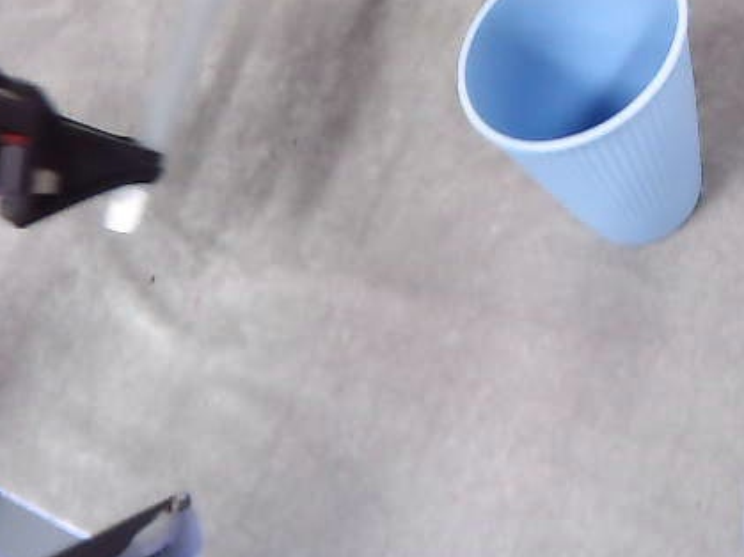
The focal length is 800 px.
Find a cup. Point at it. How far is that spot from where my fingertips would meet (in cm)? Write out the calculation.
Where the fingertips would meet: pixel (480, 515), depth ≈ 13.4 cm
Cup: pixel (588, 87), depth ≈ 35.4 cm
Forward = object depth - fingertip depth = 35.4 - 13.4 = 22.0 cm
Right of the fingertips ≈ 4.8 cm
Down from the fingertips ≈ -14.7 cm
Distance = sqrt(forward^2 + right^2 + down^2) = sqrt(22.0^2 + 4.8^2 + (-14.7)^2) = 26.9 cm
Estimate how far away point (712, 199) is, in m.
0.358
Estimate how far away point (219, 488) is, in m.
0.426
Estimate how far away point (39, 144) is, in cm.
35.3
